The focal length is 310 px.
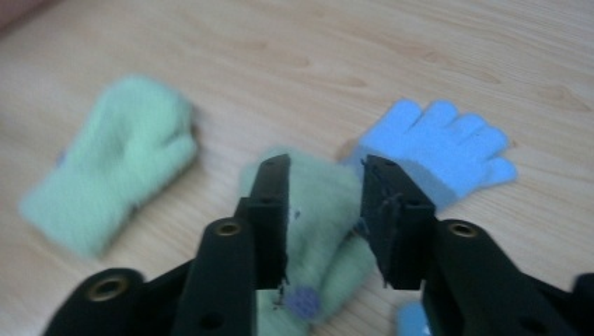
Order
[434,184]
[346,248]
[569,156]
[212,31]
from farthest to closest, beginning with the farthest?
[212,31], [569,156], [434,184], [346,248]

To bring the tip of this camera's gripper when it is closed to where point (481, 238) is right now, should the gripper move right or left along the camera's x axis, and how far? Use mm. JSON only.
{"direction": "right", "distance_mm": 32}

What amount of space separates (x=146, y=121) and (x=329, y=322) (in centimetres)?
16.0

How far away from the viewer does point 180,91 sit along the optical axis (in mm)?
234

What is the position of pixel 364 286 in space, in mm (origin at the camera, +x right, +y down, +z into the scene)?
(38, 66, 168)

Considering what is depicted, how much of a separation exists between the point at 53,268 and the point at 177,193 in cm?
7.6

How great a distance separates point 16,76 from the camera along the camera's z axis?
0.237 m

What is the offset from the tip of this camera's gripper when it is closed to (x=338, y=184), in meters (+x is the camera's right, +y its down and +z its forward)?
(0.015, 0.003, 0.058)

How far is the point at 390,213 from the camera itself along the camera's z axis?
78 mm

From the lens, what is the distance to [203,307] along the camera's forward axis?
5.0 cm

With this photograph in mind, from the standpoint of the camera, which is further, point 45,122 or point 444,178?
point 45,122

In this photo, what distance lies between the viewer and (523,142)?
0.219m

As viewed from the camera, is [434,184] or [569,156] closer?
[434,184]

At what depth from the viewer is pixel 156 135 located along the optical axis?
187mm

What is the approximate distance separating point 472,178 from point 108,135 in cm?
23.1

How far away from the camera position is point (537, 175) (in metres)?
0.206

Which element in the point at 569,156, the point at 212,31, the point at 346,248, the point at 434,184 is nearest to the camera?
the point at 346,248

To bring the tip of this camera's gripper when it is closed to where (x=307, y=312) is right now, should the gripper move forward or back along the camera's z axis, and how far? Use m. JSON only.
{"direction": "forward", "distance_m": 0.032}

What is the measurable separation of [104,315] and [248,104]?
0.635ft

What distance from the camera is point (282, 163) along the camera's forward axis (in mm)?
95

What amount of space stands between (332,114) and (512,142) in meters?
0.131

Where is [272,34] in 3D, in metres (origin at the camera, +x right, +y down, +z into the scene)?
(-0.021, -0.119, 0.270)

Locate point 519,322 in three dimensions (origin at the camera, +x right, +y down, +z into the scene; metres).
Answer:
(0.034, 0.024, 0.046)

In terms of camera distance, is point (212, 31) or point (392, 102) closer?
point (392, 102)

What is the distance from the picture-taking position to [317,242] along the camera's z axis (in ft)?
0.504

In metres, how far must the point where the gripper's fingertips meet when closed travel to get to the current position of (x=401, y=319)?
0.094

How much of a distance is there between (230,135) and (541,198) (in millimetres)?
212
